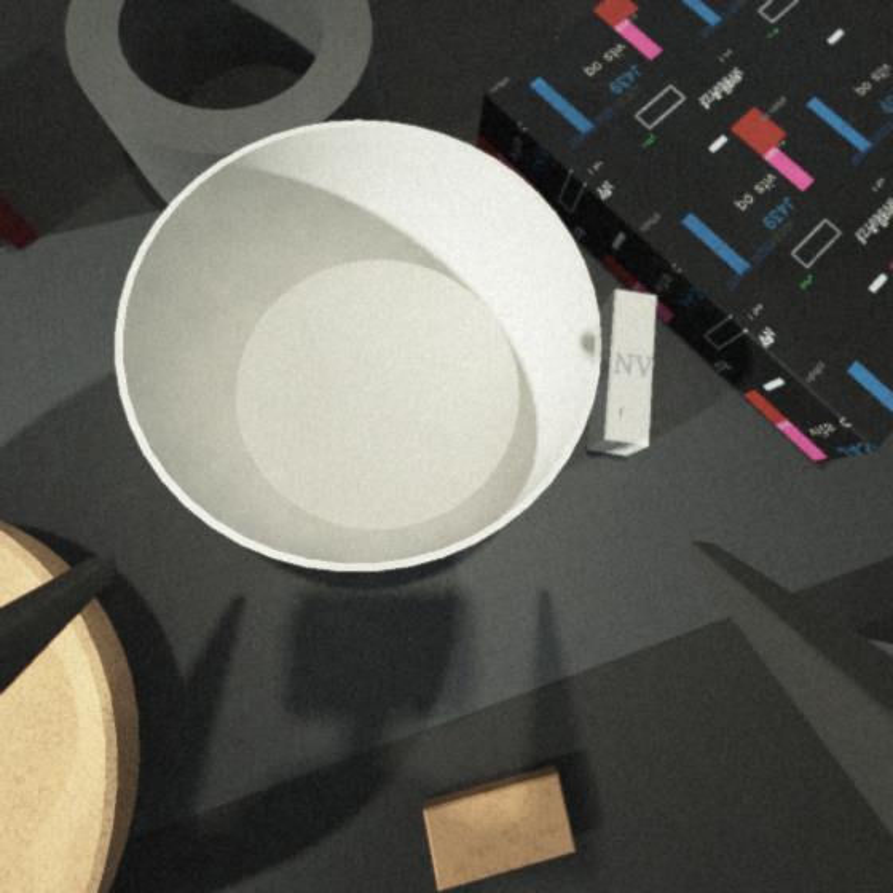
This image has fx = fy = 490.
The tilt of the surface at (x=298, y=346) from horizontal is 0 deg.
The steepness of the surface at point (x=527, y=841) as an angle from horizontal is 0 deg.
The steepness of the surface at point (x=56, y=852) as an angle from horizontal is 33 deg.
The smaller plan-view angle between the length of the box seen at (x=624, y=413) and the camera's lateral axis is 82 deg.
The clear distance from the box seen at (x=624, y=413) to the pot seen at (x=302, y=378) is 2.3 cm.
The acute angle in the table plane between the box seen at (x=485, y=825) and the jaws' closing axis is 11 deg.
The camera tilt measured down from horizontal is 78 deg.
